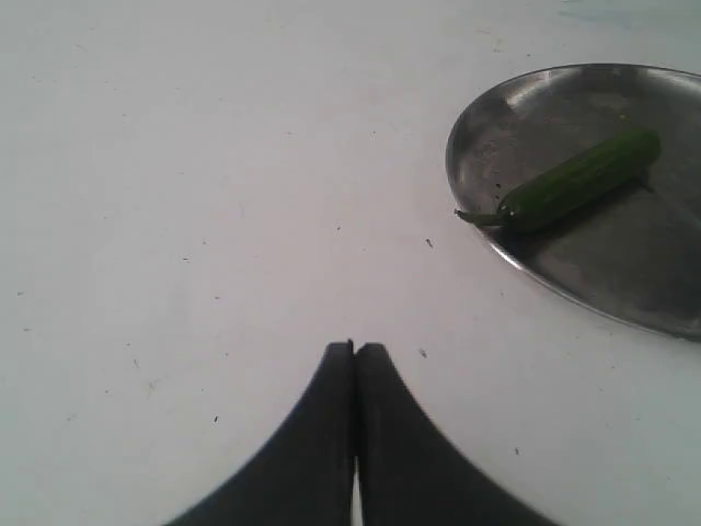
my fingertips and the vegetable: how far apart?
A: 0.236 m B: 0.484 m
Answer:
A: 0.236 m
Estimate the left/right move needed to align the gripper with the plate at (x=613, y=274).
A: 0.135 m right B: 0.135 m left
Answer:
A: 0.135 m right
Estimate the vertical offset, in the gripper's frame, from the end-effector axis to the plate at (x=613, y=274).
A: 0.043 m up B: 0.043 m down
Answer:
B: 0.043 m down
